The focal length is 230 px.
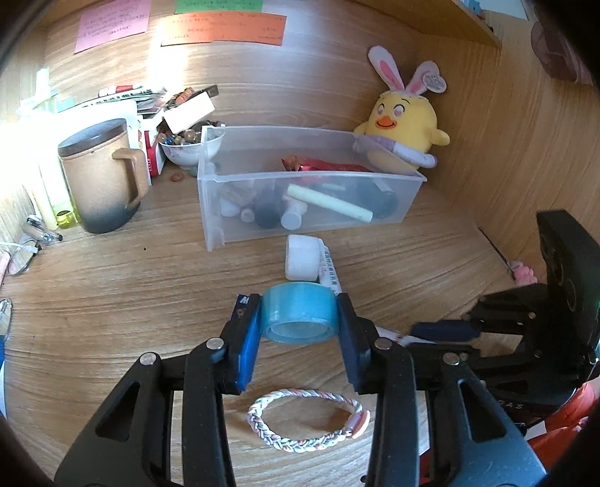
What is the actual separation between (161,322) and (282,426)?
0.12m

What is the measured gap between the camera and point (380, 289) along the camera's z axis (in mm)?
206

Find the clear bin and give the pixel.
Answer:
(240, 210)

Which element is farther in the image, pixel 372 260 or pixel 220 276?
pixel 372 260

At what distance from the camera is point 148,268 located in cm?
18.0

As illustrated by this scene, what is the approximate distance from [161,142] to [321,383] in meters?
0.35

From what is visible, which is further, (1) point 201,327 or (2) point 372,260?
(2) point 372,260

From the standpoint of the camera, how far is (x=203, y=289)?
0.18 m

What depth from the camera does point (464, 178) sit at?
353 millimetres

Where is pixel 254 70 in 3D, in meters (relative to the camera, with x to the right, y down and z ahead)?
(-0.080, -0.299, 0.313)

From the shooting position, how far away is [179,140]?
27.8cm

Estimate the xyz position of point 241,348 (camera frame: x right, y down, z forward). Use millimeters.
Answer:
(-21, 39, 76)

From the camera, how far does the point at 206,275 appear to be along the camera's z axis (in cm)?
18.8

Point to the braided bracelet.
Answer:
[308, 421]

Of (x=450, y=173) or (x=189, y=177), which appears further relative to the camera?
(x=450, y=173)

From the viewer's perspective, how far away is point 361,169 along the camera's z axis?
0.33 meters

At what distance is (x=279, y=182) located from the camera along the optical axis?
0.615 ft

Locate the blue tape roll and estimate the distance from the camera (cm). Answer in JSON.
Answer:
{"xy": [297, 313], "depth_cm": 9.4}

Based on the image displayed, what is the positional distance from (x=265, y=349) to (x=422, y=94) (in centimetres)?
55.0

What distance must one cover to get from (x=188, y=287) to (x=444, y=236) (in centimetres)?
33.7
